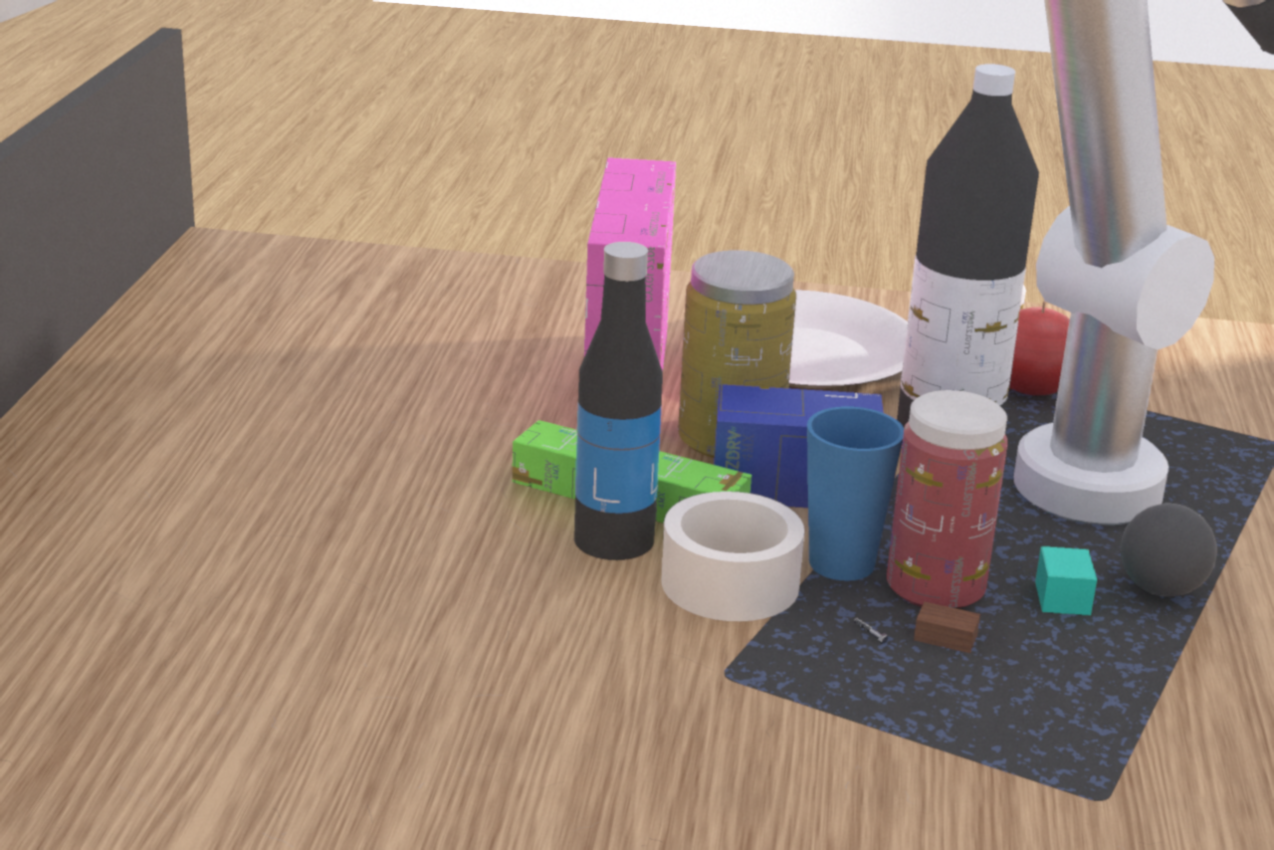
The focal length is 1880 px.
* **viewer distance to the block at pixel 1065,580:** 1.3 m
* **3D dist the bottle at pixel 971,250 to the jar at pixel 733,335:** 0.2 m
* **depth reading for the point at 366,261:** 1.9 m
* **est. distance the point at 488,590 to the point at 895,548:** 0.3 m
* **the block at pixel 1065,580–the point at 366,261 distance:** 0.8 m
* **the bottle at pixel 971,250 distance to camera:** 1.5 m
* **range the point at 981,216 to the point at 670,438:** 0.3 m
